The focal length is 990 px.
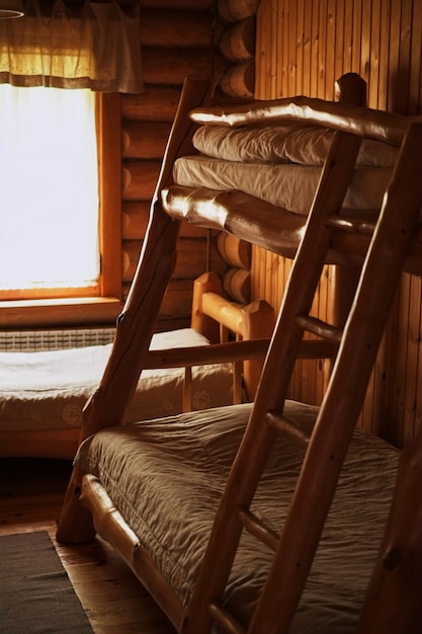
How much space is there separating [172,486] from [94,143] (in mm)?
3138

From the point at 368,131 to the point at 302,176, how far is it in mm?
409

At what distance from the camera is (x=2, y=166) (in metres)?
5.98

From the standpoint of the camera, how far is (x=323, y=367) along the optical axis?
5270 millimetres

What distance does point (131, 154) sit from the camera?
627cm

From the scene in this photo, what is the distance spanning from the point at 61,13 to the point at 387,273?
3929mm

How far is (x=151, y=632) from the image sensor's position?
374 centimetres

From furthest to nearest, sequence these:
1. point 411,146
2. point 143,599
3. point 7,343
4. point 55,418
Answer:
point 7,343 > point 55,418 > point 143,599 > point 411,146

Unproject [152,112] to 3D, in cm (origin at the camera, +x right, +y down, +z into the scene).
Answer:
(-37, -128, 624)

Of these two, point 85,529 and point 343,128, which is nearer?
point 343,128

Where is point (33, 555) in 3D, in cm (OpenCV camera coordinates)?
(-78, 105, 438)

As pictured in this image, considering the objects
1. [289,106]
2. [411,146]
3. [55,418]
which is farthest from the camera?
[55,418]

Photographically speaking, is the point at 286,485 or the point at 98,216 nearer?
the point at 286,485

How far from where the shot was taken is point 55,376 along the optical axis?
5.48 metres

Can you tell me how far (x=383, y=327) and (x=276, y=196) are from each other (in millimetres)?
871

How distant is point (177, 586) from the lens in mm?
3135

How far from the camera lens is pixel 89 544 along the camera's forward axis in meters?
4.56

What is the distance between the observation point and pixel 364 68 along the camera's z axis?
463 cm

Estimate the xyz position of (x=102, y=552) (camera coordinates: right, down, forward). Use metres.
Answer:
(-0.49, 1.06, 4.47)

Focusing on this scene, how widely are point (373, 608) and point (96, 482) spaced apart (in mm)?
2097

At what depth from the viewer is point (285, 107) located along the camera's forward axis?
3.25 meters

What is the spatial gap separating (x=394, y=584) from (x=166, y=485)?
4.80 ft

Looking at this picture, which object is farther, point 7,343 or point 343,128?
point 7,343
